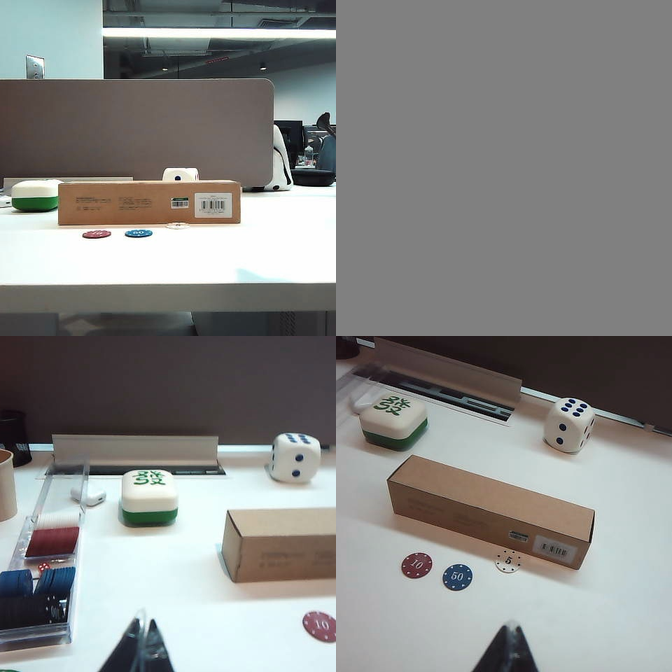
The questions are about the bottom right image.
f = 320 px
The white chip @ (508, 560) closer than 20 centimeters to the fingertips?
no
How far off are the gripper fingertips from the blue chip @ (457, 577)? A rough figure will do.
around 36 centimeters
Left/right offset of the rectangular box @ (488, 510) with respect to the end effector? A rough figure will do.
left: 7 centimeters
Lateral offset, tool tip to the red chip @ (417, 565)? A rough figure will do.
left: 16 centimeters
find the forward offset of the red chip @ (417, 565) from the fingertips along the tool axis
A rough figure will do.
around 26 centimeters
